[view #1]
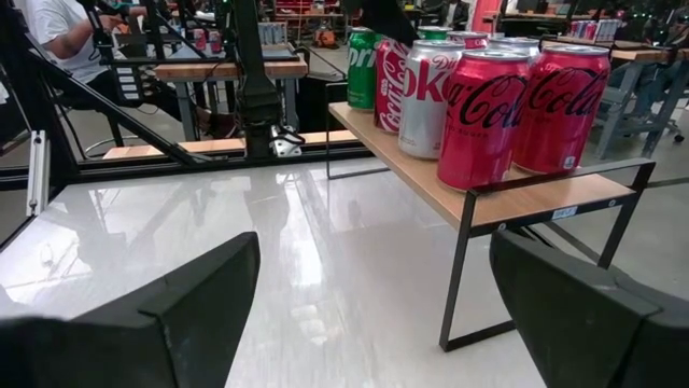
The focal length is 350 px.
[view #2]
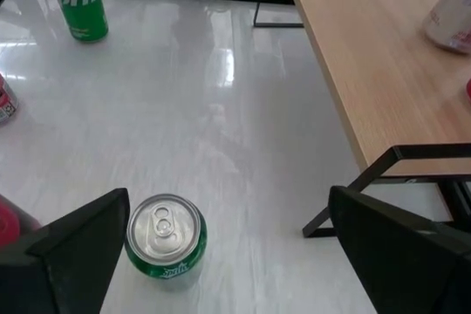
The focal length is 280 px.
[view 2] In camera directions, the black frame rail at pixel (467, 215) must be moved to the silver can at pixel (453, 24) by 7.8 centimetres left, 20.4 centimetres up and 6.7 centimetres back.
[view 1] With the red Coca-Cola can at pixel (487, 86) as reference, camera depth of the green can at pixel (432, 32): farther.
